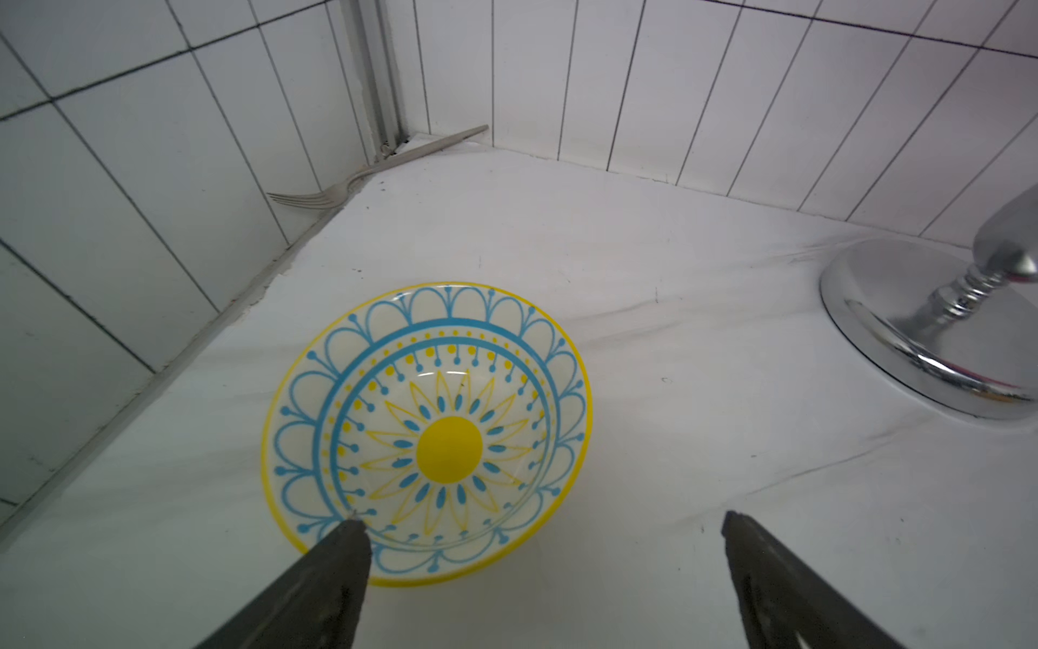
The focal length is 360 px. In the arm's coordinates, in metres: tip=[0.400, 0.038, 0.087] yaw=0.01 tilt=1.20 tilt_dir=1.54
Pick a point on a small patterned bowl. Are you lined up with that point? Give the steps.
Small patterned bowl: pixel (428, 434)
Spot straight below the gripper: (516, 581)
Gap right in the picture ≈ -0.046 m
Gap up in the picture ≈ 0.056 m
Picture right, in the arm's axes = (cos(yaw), sin(yaw)) = (cos(0.01), sin(0.01)) = (1.000, 0.010)
Picture up, in the arm's axes = (-sin(yaw), cos(yaw)) = (-0.010, 1.000)
Move = gap right × picture right + gap up × picture up = -0.046 × (1.000, 0.010) + 0.056 × (-0.010, 1.000) = (-0.047, 0.056) m
New position = tip + move = (0.400, 0.038) + (-0.047, 0.056) = (0.353, 0.094) m
Distance to move = √((-0.047)² + 0.056²) = 0.073 m
Lined up (within 0.02 m)? 0.073 ≥ 0.02, so no
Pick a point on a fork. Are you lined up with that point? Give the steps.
Fork: pixel (334, 196)
Spot straight below the gripper: (516, 581)
Gap right in the picture ≈ -0.169 m
Gap up in the picture ≈ 0.266 m
Picture right, in the arm's axes = (cos(yaw), sin(yaw)) = (cos(0.01), sin(0.01)) = (1.000, 0.010)
Picture up, in the arm's axes = (-sin(yaw), cos(yaw)) = (-0.010, 1.000)
Move = gap right × picture right + gap up × picture up = -0.169 × (1.000, 0.010) + 0.266 × (-0.010, 1.000) = (-0.172, 0.264) m
New position = tip + move = (0.400, 0.038) + (-0.172, 0.264) = (0.228, 0.302) m
Distance to move = √((-0.172)² + 0.264²) = 0.315 m
Lined up (within 0.02 m)? 0.315 ≥ 0.02, so no
